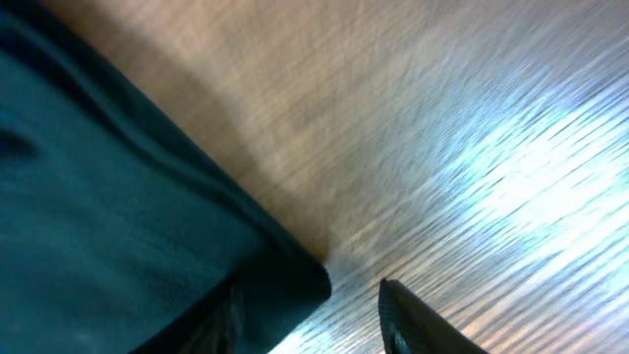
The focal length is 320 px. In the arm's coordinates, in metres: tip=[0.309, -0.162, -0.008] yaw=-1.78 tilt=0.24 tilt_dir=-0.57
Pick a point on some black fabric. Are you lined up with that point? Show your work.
Black fabric: pixel (134, 230)
Spot straight below the gripper: (309, 283)
Error right in the picture ≈ -0.052 m
Error up in the picture ≈ 0.018 m
Picture right, in the arm's axes = (cos(yaw), sin(yaw)) = (cos(-1.78), sin(-1.78)) = (-0.208, -0.978)
Picture up, in the arm's axes = (-sin(yaw), cos(yaw)) = (0.978, -0.208)
Move = error right × picture right + error up × picture up = -0.052 × (-0.208, -0.978) + 0.018 × (0.978, -0.208) = (0.028, 0.047) m
New position = tip + move = (0.309, -0.162) + (0.028, 0.047) = (0.337, -0.115) m
Distance to move = √(0.028² + 0.047²) = 0.055 m
Lined up (within 0.02 m)? 0.055 ≥ 0.02, so no
